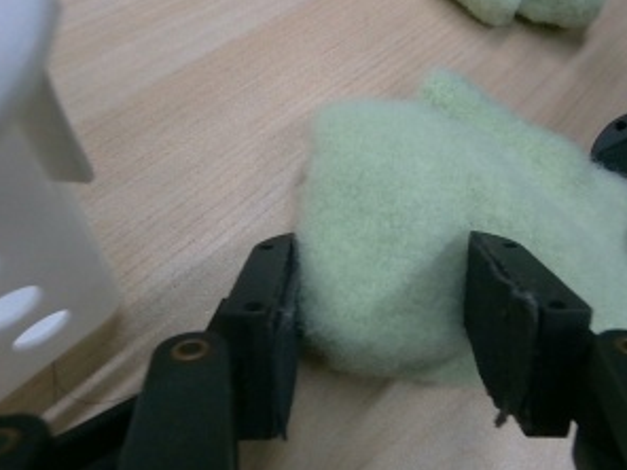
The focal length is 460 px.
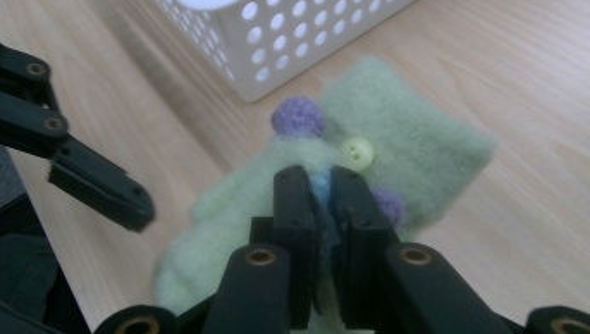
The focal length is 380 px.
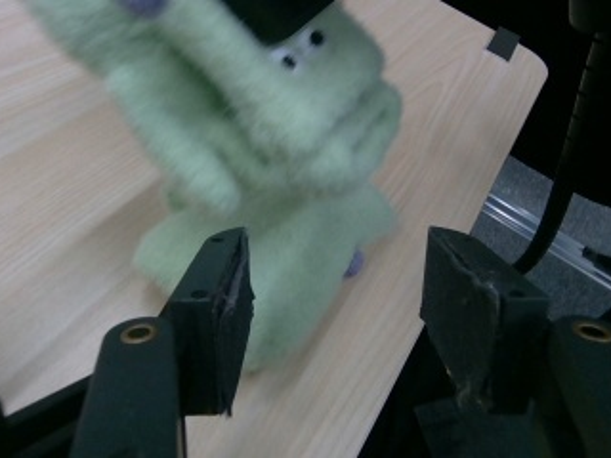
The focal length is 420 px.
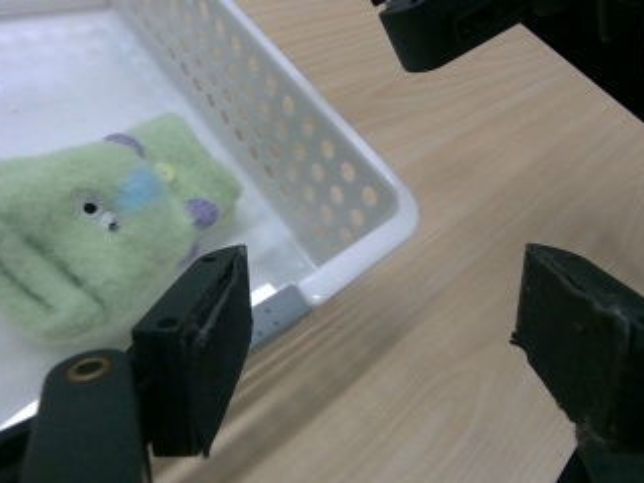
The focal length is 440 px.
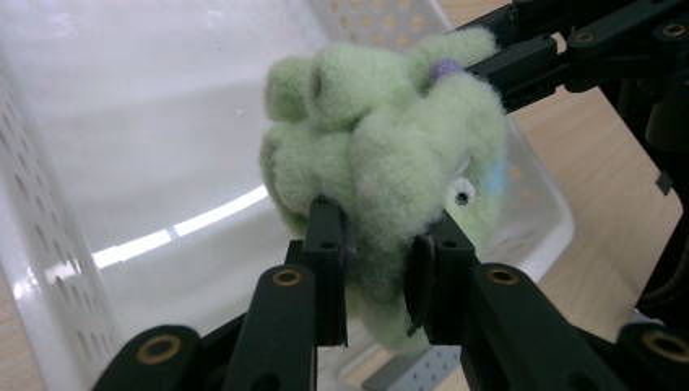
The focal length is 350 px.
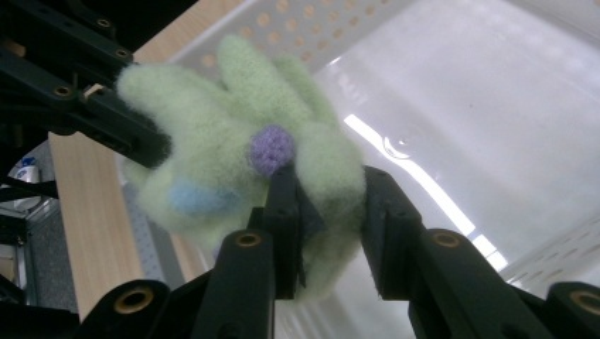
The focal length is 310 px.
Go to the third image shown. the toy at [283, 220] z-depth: 163 mm.
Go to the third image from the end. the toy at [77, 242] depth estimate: 170 mm.
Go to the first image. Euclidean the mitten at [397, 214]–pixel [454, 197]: 13 mm.
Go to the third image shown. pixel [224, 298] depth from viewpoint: 78 mm.
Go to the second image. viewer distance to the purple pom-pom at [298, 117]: 109 mm.
